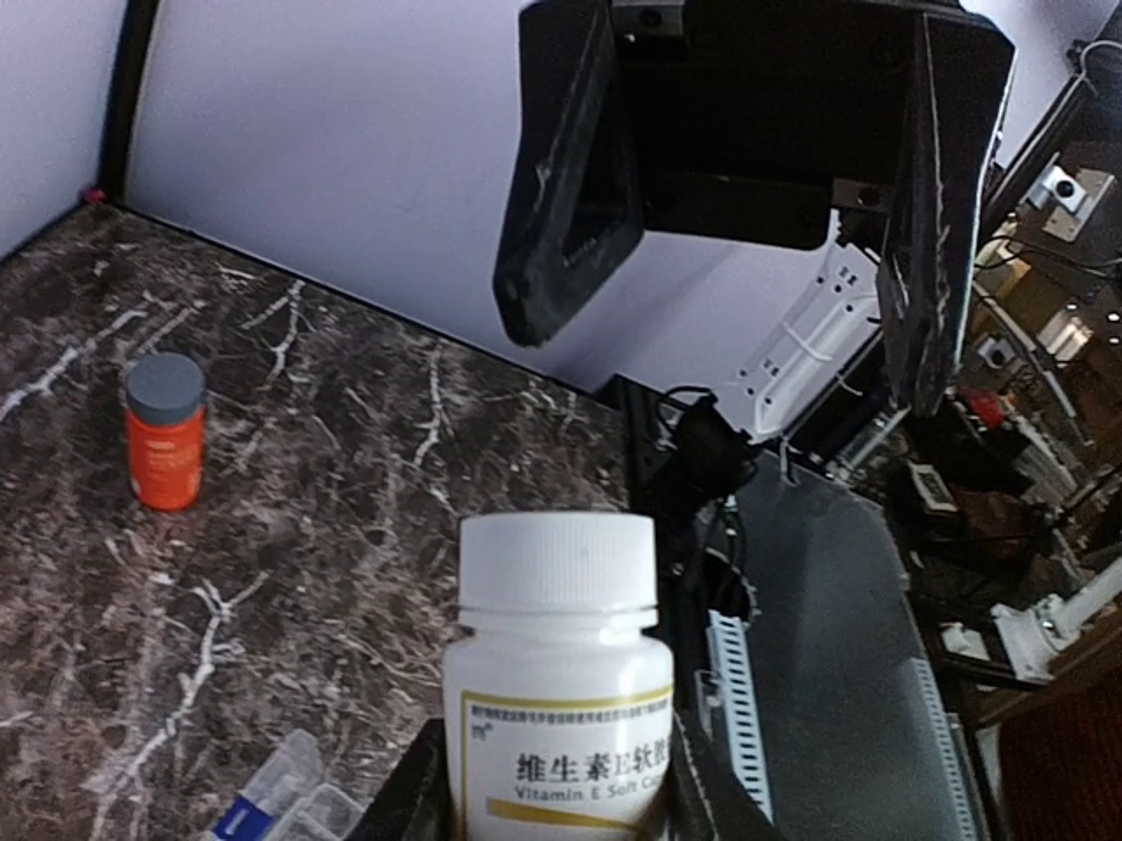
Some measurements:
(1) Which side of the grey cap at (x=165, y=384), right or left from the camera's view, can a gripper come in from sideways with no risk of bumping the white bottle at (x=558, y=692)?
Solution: left
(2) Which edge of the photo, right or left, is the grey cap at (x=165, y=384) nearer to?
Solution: left
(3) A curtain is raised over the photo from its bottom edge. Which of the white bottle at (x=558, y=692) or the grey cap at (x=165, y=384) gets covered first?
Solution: the white bottle
